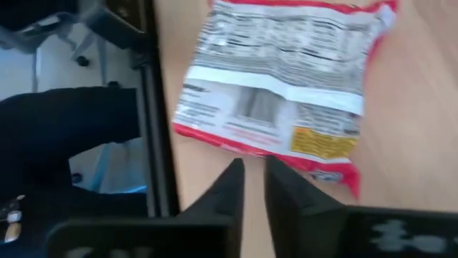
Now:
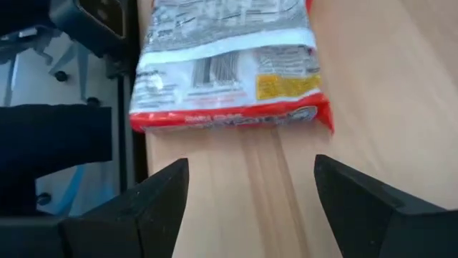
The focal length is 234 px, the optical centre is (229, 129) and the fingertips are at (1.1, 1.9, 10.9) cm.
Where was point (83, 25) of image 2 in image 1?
[108, 23]
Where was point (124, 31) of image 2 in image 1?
[143, 26]
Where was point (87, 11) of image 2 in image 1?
[111, 10]
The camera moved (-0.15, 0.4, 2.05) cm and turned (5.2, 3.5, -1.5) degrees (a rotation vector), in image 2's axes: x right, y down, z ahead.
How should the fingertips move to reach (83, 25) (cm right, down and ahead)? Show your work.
Match in image 1: (108, 23)
Lens distortion: small
With the camera's turn undone = (108, 23) rotated by (-5.2, -3.5, 1.5) degrees = (97, 41)
Disparity in y = 41 − 25 = 16 px
Pixels from centre = 41 − 129 = -88 px
Depth = (focal length × move down − pixels from centre × move ahead) ÷ disparity = (234 × 0.4 − (-88) × 2.05) ÷ 16 = (93.6 − (-180.4)) ÷ 16 = 274 ÷ 16 = 17.1 cm
Right of the camera ≈ -10.8 cm
Down from the camera ≈ -7.7 cm
From the fingertips = (right, down, depth) − fingertips = (-10.8, -7.7, 17.1) − (1.1, 1.9, 10.9) = (-11.9, -9.6, 6.2) cm
Would the fingertips close on that exact spot? no
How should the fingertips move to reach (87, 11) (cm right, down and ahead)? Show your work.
Match in image 1: (111, 10)
Lens distortion: small
With the camera's turn undone = (111, 10) rotated by (-5.2, -3.5, 1.5) degrees = (101, 29)
Disparity in y = 29 − 11 = 18 px
Pixels from centre = 29 − 129 = -100 px
Depth = (focal length × move down − pixels from centre × move ahead) ÷ disparity = (234 × 0.4 − (-100) × 2.05) ÷ 18 = (93.6 − (-205)) ÷ 18 = 298.6 ÷ 18 = 16.6 cm
Right of the camera ≈ -10.2 cm
Down from the camera ≈ -8.5 cm
From the fingertips = (right, down, depth) − fingertips = (-10.2, -8.5, 16.6) − (1.1, 1.9, 10.9) = (-11.3, -10.4, 5.7) cm
Would the fingertips close on that exact spot? no
